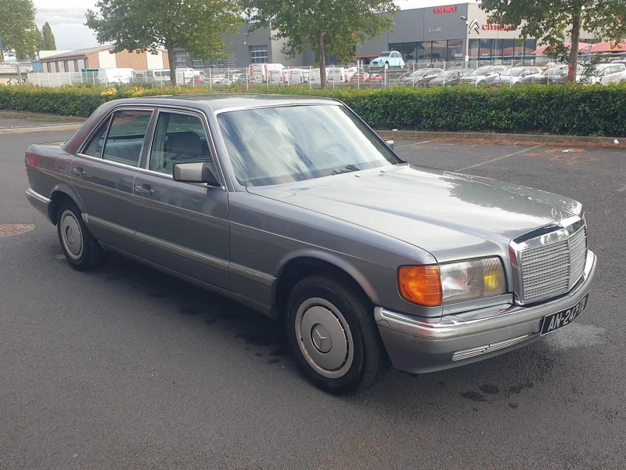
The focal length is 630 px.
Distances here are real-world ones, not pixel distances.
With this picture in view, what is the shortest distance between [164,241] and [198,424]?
68.8 inches

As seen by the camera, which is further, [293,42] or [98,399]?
[293,42]

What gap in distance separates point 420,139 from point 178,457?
14237mm

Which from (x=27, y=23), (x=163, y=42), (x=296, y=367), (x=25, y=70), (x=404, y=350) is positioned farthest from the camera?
(x=27, y=23)

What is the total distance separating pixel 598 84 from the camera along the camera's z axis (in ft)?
48.1

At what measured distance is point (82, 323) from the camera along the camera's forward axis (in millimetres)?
4828

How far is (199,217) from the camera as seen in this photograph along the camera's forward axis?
4.38m

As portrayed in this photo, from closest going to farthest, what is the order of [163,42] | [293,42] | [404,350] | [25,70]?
[404,350], [293,42], [163,42], [25,70]

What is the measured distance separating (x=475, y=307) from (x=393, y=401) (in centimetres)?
79

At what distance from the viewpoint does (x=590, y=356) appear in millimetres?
4109

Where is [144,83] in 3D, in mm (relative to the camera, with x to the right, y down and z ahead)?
(-9843, -8838, 36688)

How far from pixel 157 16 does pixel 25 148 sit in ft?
47.4

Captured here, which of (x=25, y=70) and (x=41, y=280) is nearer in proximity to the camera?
(x=41, y=280)

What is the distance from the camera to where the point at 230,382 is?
387 centimetres

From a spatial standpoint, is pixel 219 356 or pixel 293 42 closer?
pixel 219 356

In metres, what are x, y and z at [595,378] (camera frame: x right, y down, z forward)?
(1.71, 0.87, 3.81)

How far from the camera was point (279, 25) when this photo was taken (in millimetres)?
23906

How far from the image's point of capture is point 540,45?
2009cm

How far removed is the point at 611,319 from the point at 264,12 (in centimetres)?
2179

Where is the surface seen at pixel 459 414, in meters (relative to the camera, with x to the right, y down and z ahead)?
(0.81, 0.99, 3.48)

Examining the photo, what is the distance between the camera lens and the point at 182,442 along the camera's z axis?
10.6 ft

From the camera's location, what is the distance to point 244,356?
426cm

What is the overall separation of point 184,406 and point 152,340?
1.04 metres
